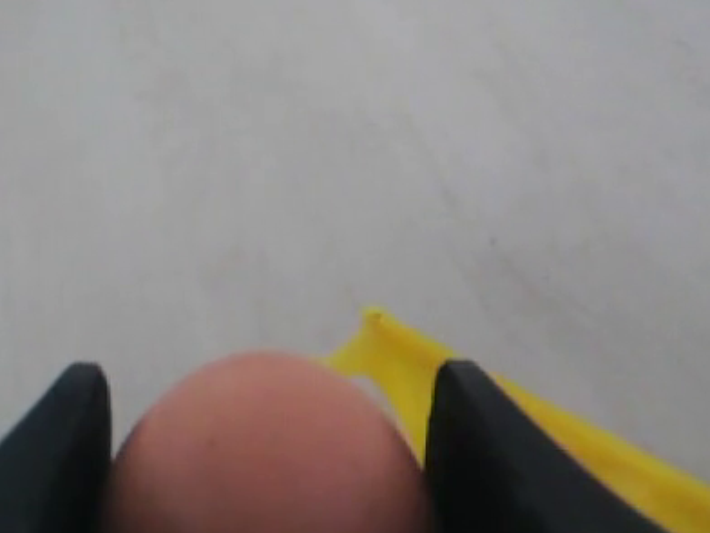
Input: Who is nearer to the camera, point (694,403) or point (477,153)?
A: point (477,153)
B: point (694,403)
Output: B
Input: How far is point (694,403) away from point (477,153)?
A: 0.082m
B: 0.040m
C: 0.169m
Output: A
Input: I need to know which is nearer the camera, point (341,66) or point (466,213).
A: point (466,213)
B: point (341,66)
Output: A
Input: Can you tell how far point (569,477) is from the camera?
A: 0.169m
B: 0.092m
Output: B
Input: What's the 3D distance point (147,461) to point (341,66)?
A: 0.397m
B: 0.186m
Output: B
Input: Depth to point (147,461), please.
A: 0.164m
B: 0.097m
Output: B
